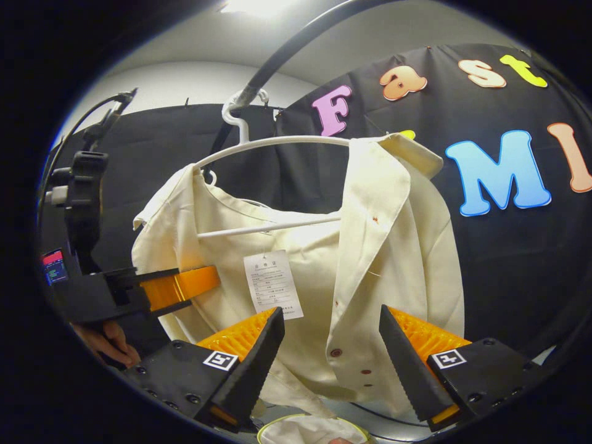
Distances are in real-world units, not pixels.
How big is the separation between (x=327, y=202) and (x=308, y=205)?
0.12 metres

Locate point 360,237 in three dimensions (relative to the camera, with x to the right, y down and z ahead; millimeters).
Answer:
(48, 13, 142)

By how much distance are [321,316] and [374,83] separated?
3.565ft

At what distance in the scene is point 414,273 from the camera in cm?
13.9

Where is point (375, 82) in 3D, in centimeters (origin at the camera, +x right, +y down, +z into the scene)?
(34.4, -79.4, 68.8)

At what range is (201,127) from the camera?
1195mm

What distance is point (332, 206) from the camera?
1.00 meters

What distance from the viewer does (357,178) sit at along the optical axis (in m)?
0.15

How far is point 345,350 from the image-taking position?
163 millimetres

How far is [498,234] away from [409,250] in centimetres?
68.6

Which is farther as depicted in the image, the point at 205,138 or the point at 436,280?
the point at 205,138

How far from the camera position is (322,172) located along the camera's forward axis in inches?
39.87

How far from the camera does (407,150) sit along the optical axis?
0.496 ft

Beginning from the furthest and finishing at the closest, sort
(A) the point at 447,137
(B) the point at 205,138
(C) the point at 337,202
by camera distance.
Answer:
(B) the point at 205,138, (C) the point at 337,202, (A) the point at 447,137

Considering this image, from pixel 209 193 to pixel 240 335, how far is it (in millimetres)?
188

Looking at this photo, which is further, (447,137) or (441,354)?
(447,137)

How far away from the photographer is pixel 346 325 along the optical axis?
16.0 cm
